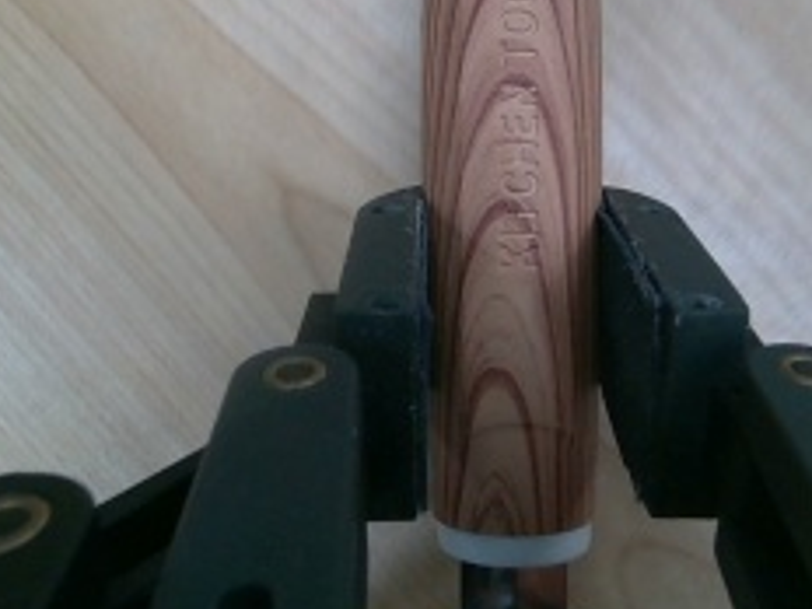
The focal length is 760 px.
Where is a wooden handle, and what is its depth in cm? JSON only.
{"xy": [512, 96], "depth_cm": 8.9}
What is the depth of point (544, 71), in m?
0.09
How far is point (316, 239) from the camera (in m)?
0.12
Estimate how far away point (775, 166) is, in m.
0.12
